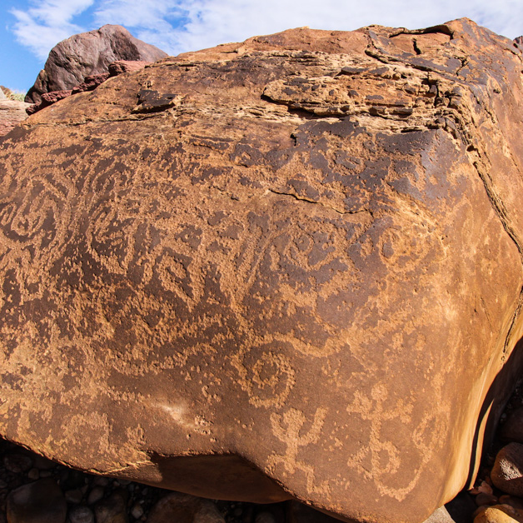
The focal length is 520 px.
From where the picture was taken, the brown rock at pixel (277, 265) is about 1.55m away.
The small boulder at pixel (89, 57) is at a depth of 4.35m.
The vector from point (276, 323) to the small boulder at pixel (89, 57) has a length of 3.71m.
